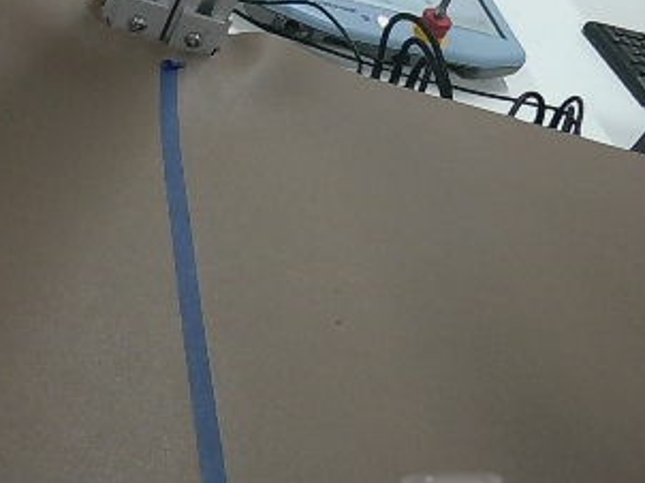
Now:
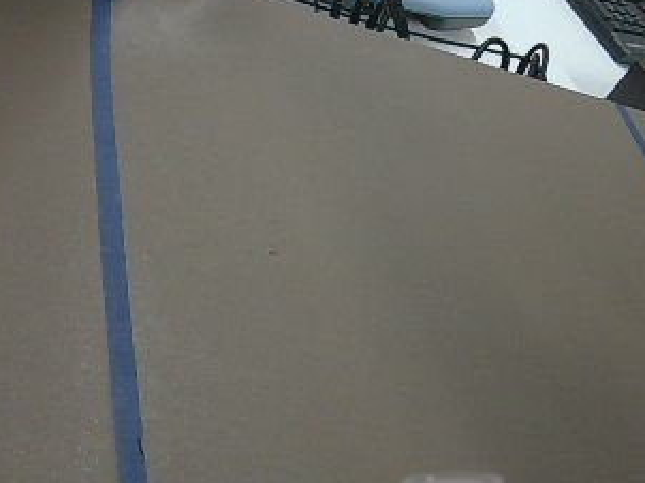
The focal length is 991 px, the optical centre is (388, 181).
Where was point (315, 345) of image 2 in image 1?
[381, 411]
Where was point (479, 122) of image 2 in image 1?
[522, 181]
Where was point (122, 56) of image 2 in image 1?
[190, 128]
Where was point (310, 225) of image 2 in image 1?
[371, 291]
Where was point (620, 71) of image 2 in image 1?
out of view
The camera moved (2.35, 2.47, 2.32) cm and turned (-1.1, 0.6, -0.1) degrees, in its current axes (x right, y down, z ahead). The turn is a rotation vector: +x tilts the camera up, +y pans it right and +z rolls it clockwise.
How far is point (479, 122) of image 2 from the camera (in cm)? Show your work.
In image 1: (522, 181)
Lens distortion: small
With the camera's turn undone = (522, 181) rotated by (1.1, -0.6, 0.1) degrees = (511, 162)
Disparity in y = 162 − 122 = 40 px
Pixels from centre = 162 − 181 = -19 px
Depth = (focal length × move down − pixels from centre × move ahead) / disparity = (991 × 2.47 − (-19) × 2.32) / 40 = (2447.77 − (-44.08)) / 40 = 2491.85 / 40 = 62.3 cm
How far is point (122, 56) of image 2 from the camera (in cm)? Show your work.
In image 1: (190, 128)
Lens distortion: small
With the camera's turn undone = (190, 128) rotated by (1.1, -0.6, 0.1) degrees = (179, 108)
Disparity in x = 179 − 122 = 57 px
Pixels from centre = 179 − 388 = -209 px
Depth = (focal length × move right − pixels from centre × move ahead) / disparity = (991 × 2.35 − (-209) × 2.32) / 57 = (2328.85 − (-484.88)) / 57 = 2813.73 / 57 = 49.4 cm
